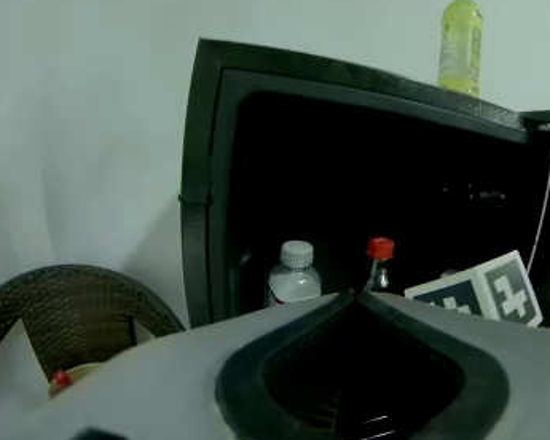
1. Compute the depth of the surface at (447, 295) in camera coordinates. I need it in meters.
Around 0.142 m
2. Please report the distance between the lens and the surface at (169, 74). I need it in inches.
Around 18.9 in
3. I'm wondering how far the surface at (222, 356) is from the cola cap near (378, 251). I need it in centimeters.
Around 24.5 cm
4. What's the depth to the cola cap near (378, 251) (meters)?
Around 0.275 m
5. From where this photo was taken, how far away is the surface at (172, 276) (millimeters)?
Around 634 mm
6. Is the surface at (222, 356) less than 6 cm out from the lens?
No
